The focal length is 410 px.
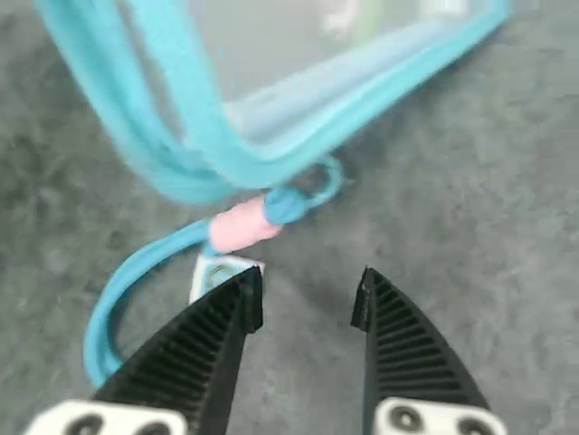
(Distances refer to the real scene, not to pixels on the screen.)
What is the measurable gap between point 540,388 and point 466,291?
6.8 cm

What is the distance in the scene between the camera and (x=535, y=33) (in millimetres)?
233

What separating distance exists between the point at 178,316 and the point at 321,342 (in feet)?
0.34

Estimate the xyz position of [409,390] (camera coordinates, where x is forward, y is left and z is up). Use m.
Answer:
(0.084, -0.023, -0.035)

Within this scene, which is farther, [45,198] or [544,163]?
[544,163]

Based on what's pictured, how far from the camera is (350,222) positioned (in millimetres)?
200

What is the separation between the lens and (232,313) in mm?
113

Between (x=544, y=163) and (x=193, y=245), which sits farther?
(x=544, y=163)

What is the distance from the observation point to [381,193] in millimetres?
204

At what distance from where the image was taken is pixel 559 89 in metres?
0.23

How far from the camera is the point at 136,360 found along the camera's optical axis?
8.9 cm

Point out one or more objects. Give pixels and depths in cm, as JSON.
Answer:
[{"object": "strap", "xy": [128, 271], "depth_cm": 17.5}, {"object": "pink bead", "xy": [236, 227], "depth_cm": 17.0}]

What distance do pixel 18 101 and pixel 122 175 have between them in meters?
0.05

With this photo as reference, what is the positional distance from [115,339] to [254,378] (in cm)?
6.3

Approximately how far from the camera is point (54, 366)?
6.68 inches

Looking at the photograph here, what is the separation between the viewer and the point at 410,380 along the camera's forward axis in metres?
0.09

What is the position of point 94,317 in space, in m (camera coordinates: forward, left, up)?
(0.171, 0.085, -0.042)

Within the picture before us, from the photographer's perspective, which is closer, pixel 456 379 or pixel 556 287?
pixel 456 379
